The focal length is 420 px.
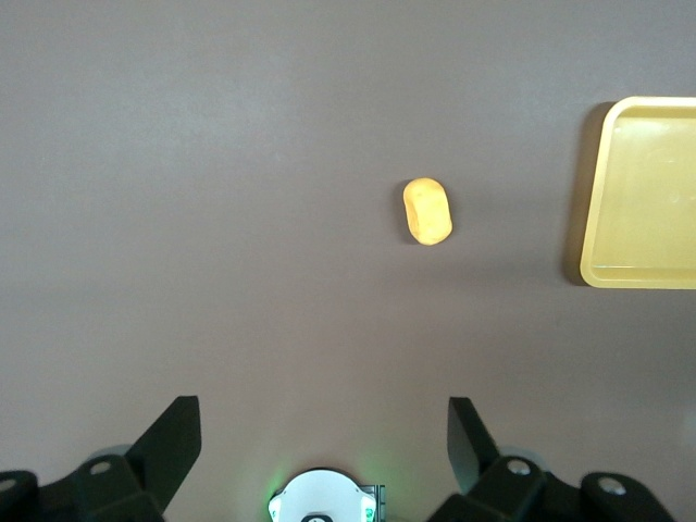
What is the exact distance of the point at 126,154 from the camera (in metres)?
0.599

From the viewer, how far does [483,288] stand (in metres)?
0.639

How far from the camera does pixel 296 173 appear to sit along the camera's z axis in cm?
60.2

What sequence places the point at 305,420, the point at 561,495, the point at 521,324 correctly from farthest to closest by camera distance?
the point at 305,420, the point at 521,324, the point at 561,495

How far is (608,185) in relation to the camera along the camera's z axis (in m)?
0.598

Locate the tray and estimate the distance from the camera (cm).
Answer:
[636,272], 62.6 cm

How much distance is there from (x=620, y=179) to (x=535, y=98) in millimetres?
172

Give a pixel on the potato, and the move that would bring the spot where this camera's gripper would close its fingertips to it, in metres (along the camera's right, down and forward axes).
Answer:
[430,212], offset (0.115, -0.133, 0.399)

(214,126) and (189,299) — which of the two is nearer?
(214,126)

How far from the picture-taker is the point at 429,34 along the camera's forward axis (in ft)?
1.813

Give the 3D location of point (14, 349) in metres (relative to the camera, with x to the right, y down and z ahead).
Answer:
(-0.549, 0.137, 0.681)

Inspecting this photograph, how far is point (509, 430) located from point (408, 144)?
49.3cm

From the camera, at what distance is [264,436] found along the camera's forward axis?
71.2 centimetres

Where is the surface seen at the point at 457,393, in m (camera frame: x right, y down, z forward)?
(0.172, 0.208, 0.684)

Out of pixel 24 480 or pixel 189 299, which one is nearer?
pixel 24 480

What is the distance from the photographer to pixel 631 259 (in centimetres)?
62.5

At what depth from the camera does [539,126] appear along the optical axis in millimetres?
579

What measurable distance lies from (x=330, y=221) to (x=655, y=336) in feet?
1.760

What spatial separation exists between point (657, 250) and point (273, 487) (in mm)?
732
